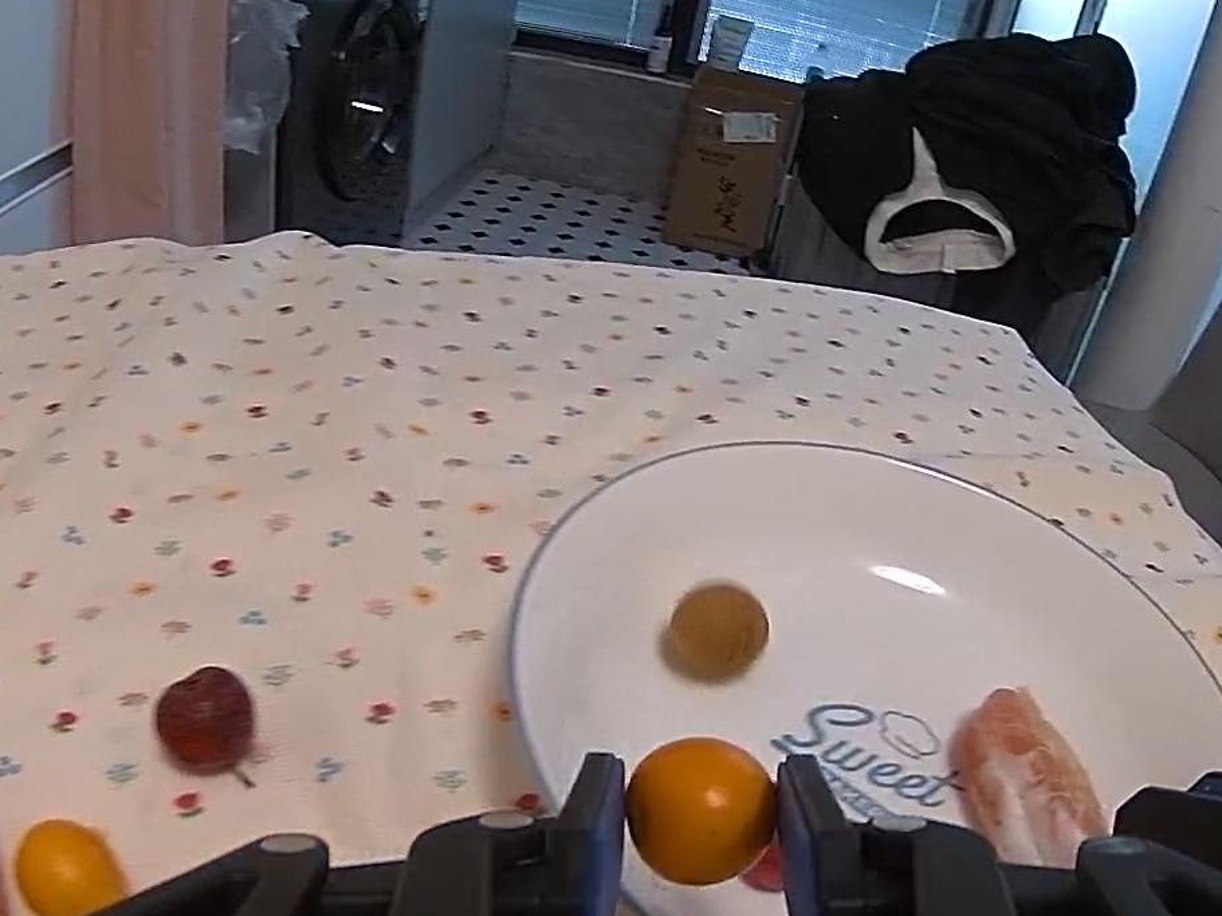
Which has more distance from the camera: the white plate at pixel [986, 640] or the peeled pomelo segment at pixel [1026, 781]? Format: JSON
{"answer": "white plate"}

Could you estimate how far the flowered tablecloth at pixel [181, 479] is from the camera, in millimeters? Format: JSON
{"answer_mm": 306}

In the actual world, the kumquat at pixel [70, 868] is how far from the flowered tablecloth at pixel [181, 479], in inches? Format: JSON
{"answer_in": 6.6}

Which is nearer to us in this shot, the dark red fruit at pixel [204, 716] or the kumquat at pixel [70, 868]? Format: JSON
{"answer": "kumquat"}

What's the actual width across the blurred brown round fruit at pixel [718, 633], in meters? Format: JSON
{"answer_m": 0.028}

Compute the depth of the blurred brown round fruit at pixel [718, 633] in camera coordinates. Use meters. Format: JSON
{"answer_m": 0.272}

